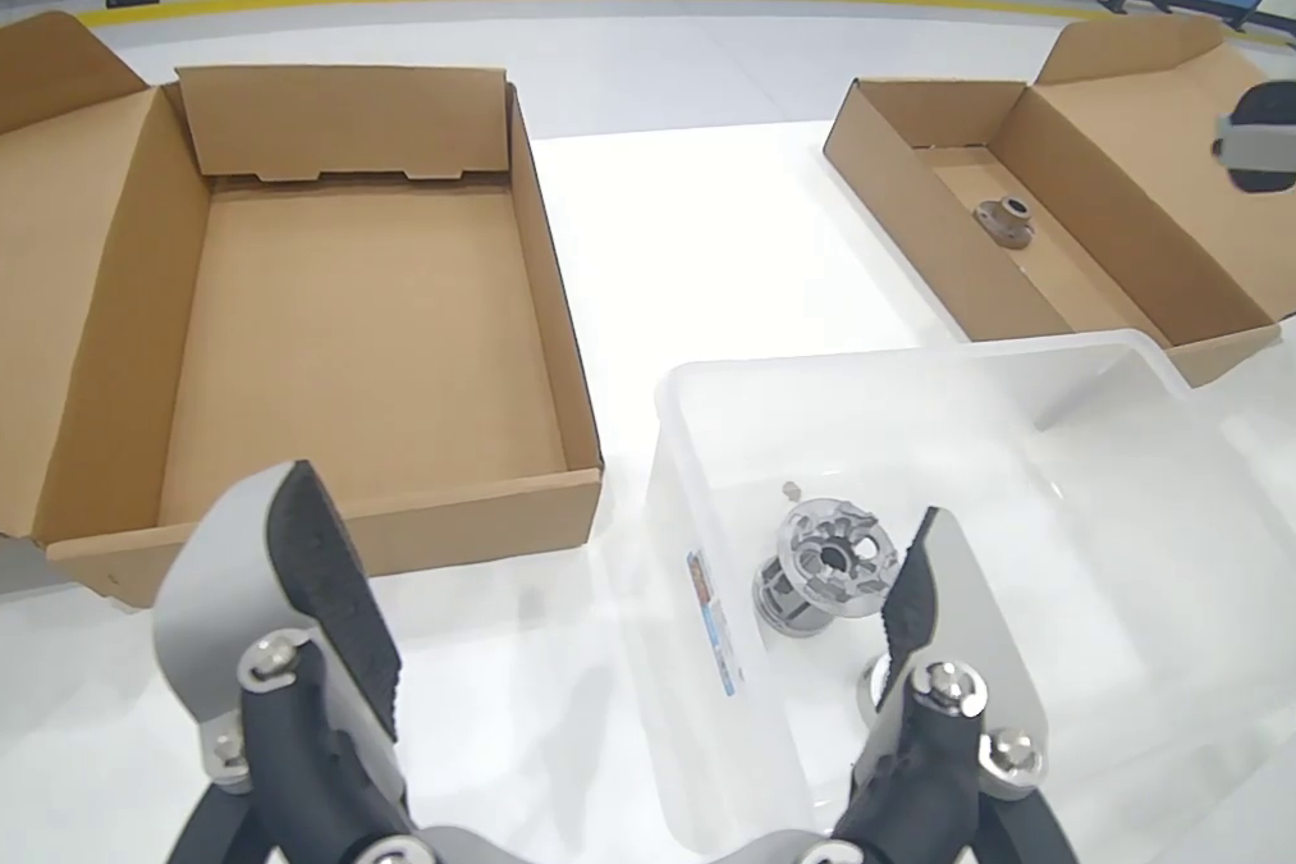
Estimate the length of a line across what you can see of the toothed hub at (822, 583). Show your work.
Actual size ≈ 7.1 cm
Opposite edges: (798, 638), (858, 507)
Size in pixels = √((858 - 798)² + (638 - 507)²) = 144 px
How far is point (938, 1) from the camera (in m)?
1.869
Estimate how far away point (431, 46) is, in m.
1.322
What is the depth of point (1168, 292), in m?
0.457
